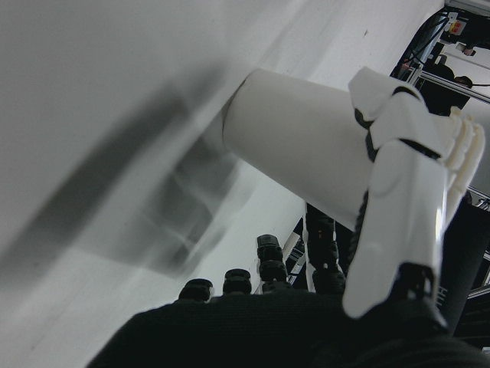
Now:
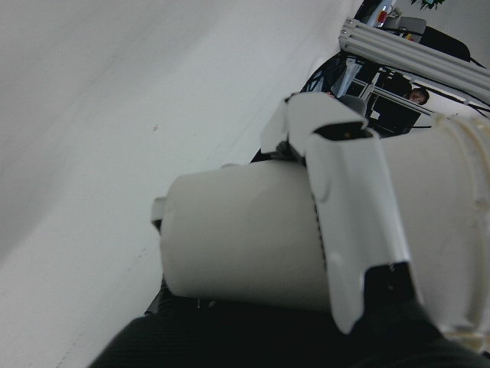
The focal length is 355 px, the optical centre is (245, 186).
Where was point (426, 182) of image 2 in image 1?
out of view
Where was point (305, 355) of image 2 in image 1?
on the gripper
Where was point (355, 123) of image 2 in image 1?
on the gripper
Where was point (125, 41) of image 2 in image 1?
out of view
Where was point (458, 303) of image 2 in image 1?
out of view
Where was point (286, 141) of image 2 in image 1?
on the gripper
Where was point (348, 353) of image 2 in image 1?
on the gripper
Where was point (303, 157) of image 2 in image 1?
on the gripper
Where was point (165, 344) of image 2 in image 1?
on the gripper
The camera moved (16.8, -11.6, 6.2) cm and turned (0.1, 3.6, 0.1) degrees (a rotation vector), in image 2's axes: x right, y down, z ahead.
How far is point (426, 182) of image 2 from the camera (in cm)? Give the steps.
In image 1: out of view, so can't triangulate
Depth by eye ≈ 8.7 cm
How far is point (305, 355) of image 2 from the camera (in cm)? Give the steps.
In image 1: it moves with the camera, so can't triangulate
Depth by eye ≈ 8.3 cm
